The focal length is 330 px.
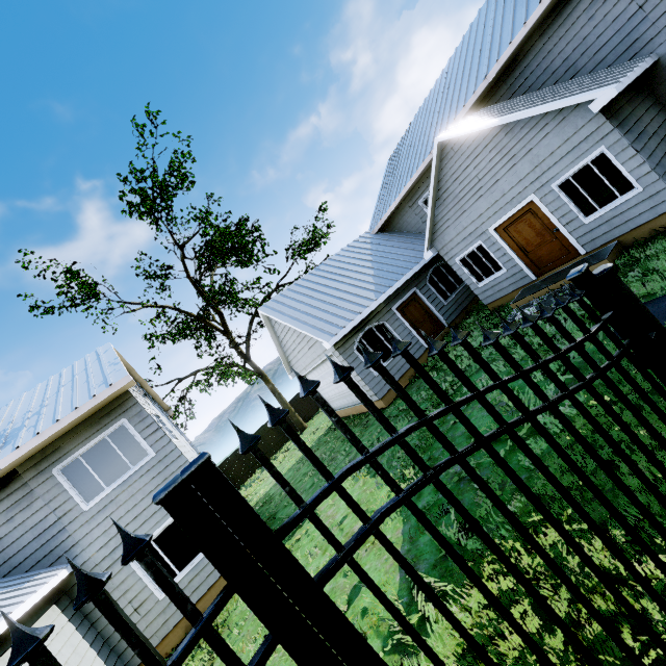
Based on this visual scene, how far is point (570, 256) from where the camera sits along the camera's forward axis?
9.70 metres

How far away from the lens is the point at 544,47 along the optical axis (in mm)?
9648

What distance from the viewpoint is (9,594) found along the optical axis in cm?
667

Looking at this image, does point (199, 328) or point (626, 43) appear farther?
point (199, 328)

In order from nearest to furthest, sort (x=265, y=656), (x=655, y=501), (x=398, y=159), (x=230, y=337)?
(x=265, y=656), (x=655, y=501), (x=398, y=159), (x=230, y=337)

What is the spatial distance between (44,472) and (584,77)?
58.6 ft

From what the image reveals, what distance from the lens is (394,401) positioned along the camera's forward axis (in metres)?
12.7

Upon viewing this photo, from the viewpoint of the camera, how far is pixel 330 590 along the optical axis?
19.2ft

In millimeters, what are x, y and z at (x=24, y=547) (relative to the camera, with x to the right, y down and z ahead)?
(-7492, 5218, 8086)

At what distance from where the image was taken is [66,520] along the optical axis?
847cm

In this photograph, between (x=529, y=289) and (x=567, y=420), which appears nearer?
(x=567, y=420)

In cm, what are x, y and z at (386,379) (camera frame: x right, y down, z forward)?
(31, 27, 192)

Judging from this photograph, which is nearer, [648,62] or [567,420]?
[567,420]

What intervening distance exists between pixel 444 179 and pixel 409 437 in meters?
8.28

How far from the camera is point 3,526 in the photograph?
8.09 m

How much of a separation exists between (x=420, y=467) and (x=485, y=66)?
13704 millimetres

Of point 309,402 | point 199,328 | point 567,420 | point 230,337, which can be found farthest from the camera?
point 309,402

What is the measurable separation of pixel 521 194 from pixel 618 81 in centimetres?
291

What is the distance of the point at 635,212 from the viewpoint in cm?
808

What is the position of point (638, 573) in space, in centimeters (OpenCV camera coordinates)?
(189, 149, 206)

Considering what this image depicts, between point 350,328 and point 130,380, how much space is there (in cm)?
725

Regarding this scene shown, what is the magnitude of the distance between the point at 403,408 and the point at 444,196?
24.1ft

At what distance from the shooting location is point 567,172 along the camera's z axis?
8.53 m
